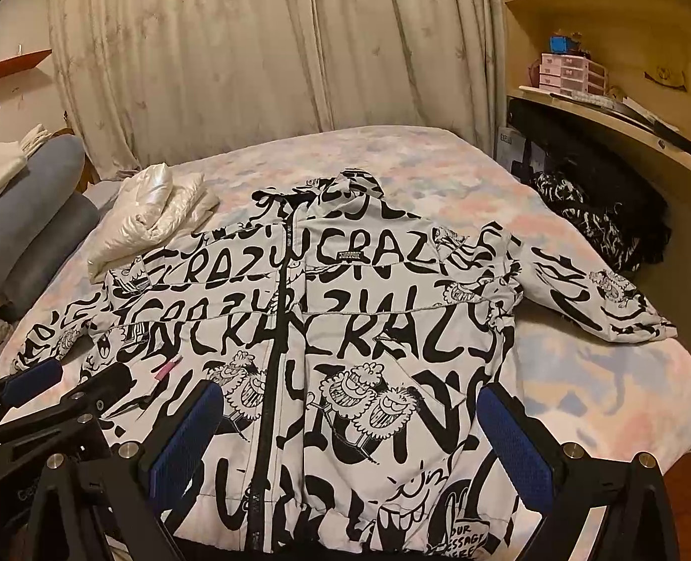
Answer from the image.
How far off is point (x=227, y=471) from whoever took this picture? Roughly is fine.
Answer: About 8 in.
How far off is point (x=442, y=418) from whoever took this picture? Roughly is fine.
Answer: About 9 in.
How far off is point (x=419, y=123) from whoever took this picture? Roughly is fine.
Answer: About 47 in.
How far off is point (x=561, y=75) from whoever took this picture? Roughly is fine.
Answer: About 28 in.
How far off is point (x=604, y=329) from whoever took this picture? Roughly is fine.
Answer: About 10 in.
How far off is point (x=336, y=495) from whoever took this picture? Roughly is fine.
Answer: About 8 in.
